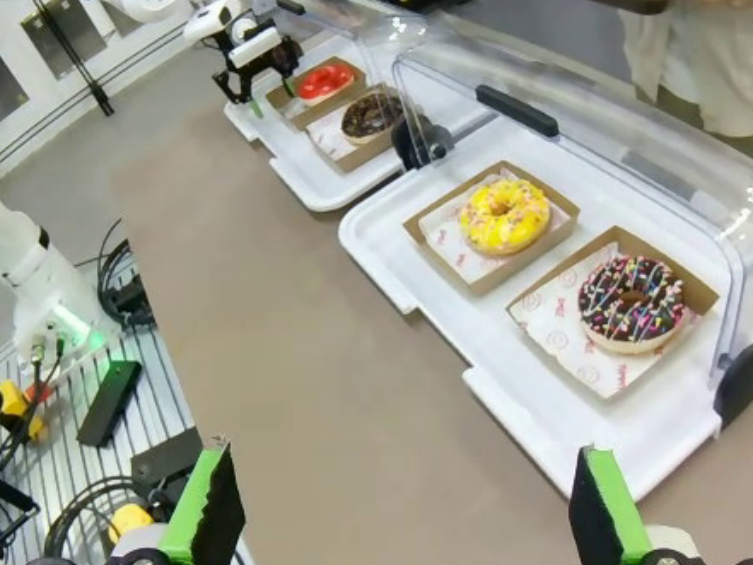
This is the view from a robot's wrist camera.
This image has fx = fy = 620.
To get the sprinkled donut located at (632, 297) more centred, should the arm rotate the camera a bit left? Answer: no
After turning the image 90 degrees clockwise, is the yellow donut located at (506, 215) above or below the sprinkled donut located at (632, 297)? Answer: above
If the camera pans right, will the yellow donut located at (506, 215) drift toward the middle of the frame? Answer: yes
